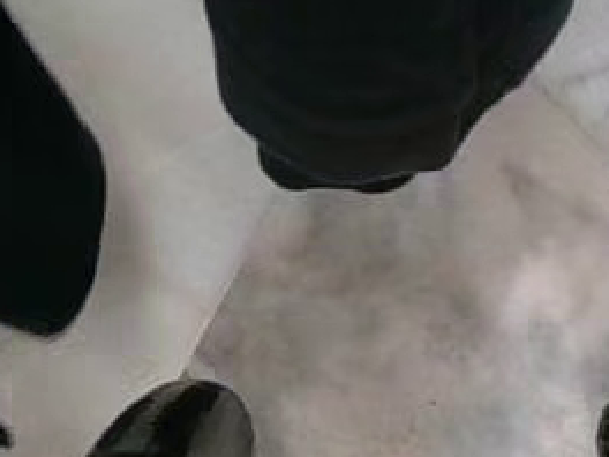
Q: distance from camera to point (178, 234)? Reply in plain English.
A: Roughly 25.7 inches.
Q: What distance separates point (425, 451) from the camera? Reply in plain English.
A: Roughly 23.3 inches.
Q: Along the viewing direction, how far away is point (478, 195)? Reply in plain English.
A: 24.3 inches from the camera.
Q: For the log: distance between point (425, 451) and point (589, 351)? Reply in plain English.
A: That's roughly 4.8 inches.
